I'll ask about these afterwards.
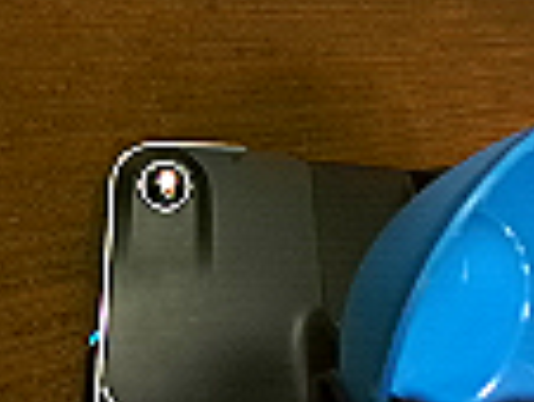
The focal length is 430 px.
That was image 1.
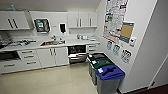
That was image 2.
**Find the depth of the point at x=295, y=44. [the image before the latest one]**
The point at x=295, y=44 sits 82.2 centimetres from the camera.

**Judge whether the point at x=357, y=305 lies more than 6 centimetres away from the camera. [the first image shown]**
yes

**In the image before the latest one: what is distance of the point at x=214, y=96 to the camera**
The depth at the point at x=214, y=96 is 62.4 centimetres.

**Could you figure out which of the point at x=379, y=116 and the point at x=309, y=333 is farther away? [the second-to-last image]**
Comparing the point at x=309, y=333 and the point at x=379, y=116, the more distant object is the point at x=379, y=116.

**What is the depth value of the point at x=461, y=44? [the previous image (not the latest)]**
Measured from the camera, the point at x=461, y=44 is 100.5 centimetres away.

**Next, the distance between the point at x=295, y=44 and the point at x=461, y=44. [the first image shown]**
The actual distance between the point at x=295, y=44 and the point at x=461, y=44 is close to 44.3 centimetres.

